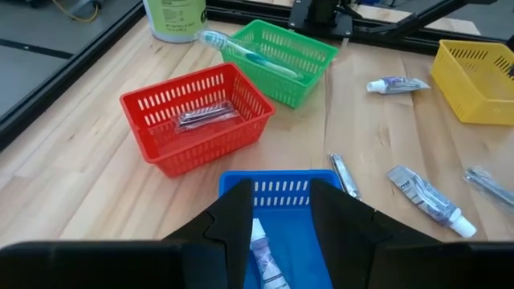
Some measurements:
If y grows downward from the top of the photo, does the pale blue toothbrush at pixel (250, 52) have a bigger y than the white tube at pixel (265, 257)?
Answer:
no
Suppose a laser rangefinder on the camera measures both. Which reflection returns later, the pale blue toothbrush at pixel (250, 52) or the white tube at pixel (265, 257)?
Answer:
the pale blue toothbrush
